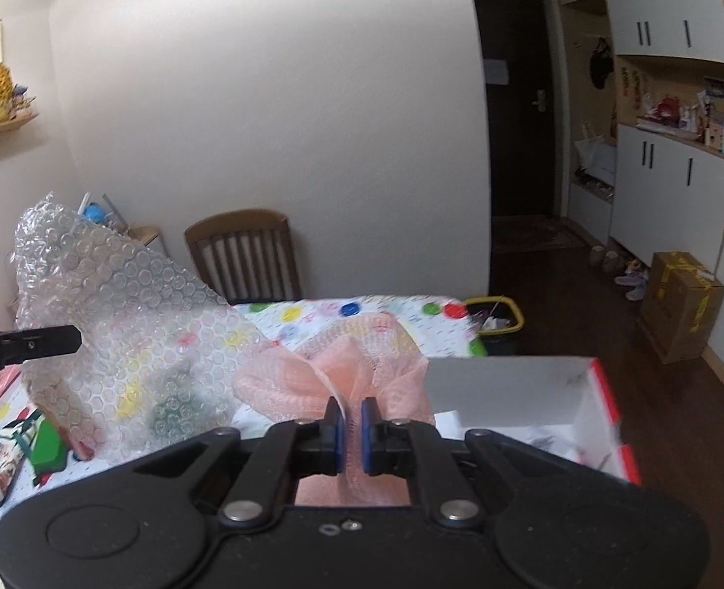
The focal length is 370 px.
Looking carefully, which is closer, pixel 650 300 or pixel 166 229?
pixel 166 229

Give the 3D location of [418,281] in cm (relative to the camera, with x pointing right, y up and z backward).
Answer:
(21.7, 4.9, -140.0)

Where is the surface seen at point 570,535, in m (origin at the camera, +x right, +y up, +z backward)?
(0.037, -0.041, -0.046)

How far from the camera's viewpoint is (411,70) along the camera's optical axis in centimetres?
101.8

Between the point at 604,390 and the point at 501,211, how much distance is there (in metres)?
2.73

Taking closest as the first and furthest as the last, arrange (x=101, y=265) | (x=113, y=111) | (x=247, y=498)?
(x=247, y=498) → (x=101, y=265) → (x=113, y=111)

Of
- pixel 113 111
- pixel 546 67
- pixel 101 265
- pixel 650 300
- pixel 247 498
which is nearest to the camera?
pixel 247 498

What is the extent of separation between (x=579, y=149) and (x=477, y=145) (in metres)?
1.77

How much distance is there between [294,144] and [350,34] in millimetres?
422

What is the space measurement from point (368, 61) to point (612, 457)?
1.18 metres

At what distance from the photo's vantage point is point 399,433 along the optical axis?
0.342ft

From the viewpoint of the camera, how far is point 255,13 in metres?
0.91

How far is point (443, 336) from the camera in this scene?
54.7 cm

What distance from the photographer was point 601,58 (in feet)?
6.06

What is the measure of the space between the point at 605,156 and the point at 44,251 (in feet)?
9.23

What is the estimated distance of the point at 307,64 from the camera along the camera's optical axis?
1.01 metres

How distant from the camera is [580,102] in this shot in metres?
2.12

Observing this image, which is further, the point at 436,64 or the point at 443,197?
the point at 443,197

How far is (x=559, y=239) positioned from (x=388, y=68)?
195.5 centimetres

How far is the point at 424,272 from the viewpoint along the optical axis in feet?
4.53

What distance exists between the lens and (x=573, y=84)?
2.07m

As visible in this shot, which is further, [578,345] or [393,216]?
[578,345]

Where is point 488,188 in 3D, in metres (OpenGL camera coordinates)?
(0.445, 0.380, -1.212)
